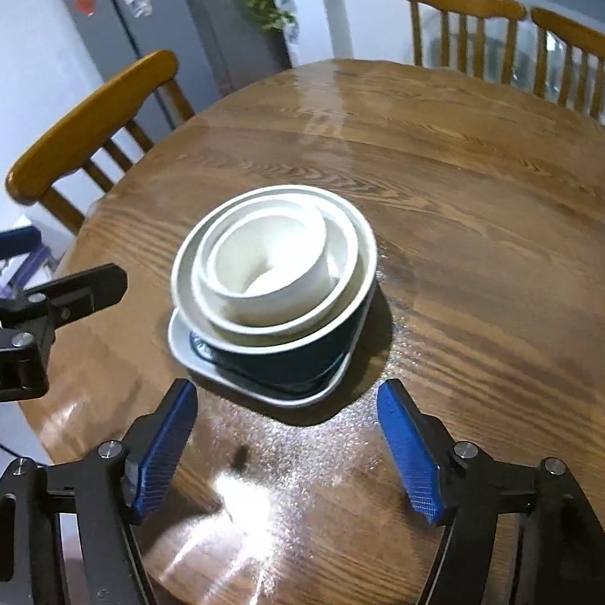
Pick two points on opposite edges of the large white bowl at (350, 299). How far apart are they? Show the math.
Real span ≈ 13.8 cm
Edge pixels: (191, 328), (357, 210)
Apparent span = sqrt((357 - 191)^2 + (328 - 210)^2) = 204 px
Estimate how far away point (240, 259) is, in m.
0.235
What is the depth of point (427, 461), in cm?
7.7
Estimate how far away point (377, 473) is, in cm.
19.5
